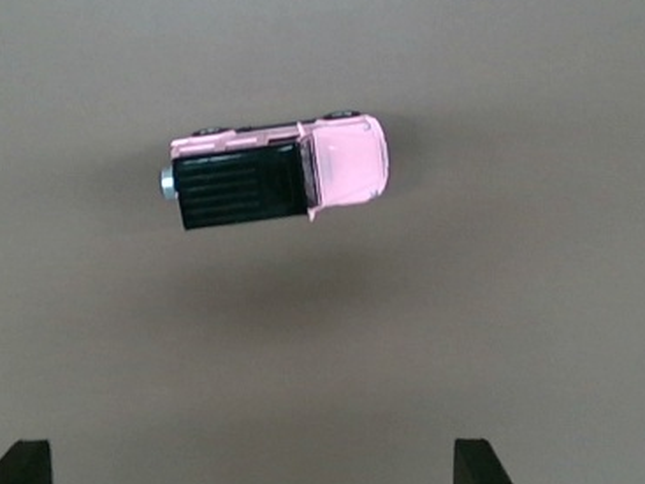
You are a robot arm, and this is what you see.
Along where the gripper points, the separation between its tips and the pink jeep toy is 219 millimeters.
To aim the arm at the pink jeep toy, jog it 18 millimeters left and 53 millimeters up.
